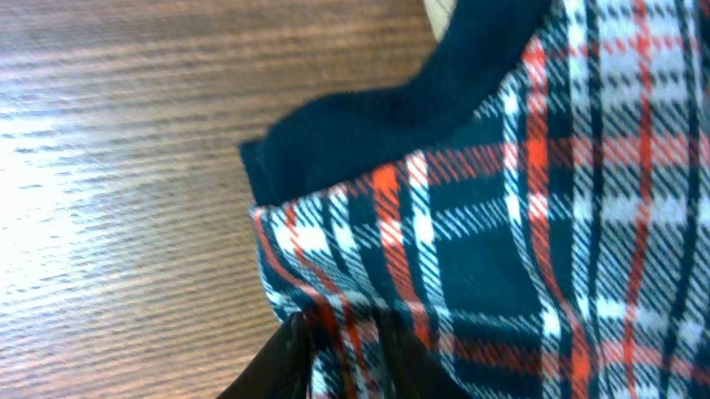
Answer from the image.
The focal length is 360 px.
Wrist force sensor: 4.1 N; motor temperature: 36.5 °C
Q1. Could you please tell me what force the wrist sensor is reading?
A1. The wrist force sensor is reading 4.1 N.

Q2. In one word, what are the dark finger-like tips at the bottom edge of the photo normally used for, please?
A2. Gripping

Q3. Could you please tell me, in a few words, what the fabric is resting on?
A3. A brown wooden surface

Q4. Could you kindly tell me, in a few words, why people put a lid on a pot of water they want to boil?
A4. To heat it faster

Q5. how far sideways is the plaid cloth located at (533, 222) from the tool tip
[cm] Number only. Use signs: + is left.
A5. -3.9

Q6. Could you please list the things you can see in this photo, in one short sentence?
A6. A plaid cloth with a dark edge lies on a wooden surface, with dark gripper tips at the bottom and a small pale object at the top.

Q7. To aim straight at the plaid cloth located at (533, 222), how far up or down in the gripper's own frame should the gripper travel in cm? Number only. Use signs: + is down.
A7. -3.5

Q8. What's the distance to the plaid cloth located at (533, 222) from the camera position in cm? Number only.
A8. 7.6

